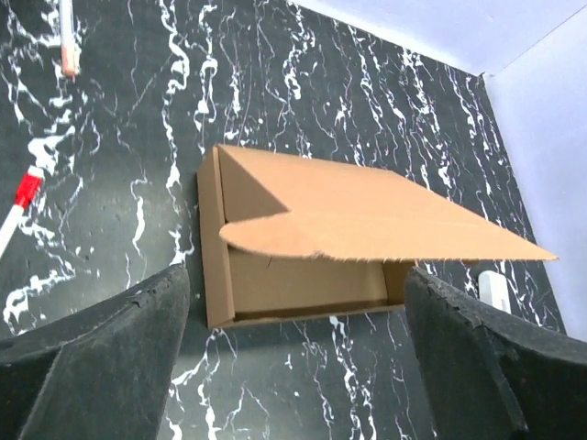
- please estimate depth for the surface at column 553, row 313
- 73.0 cm
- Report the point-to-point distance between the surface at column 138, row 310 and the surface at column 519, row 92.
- 100.8 cm
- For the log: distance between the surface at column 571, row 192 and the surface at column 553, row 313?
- 24.3 cm
